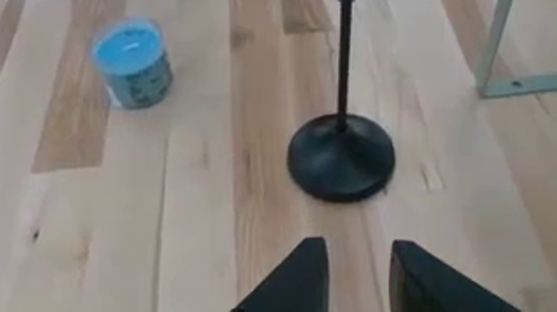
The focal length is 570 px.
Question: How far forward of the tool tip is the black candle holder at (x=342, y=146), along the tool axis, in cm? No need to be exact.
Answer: 24 centimetres

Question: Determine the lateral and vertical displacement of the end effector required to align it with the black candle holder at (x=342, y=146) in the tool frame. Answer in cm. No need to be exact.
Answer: right: 1 centimetre and down: 6 centimetres

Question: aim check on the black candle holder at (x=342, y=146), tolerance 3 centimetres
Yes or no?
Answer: no

